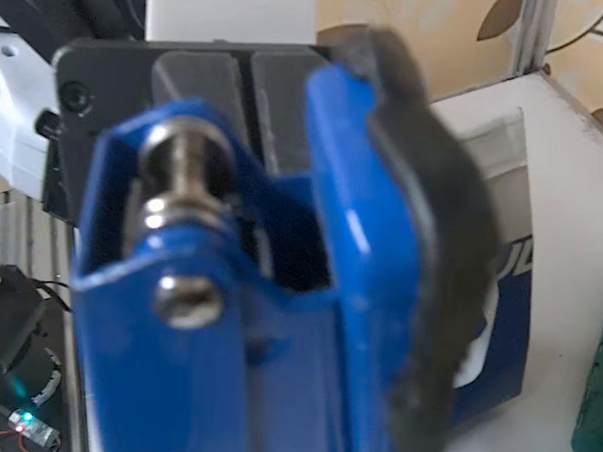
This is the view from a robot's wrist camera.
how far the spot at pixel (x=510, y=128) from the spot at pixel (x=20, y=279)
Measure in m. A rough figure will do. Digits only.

0.43

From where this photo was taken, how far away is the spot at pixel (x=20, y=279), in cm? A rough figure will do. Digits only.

51

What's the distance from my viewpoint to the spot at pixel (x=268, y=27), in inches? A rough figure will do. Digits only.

7

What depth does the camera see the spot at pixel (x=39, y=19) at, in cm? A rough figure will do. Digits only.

25

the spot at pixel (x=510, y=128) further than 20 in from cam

no

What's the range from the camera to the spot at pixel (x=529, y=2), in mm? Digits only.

848

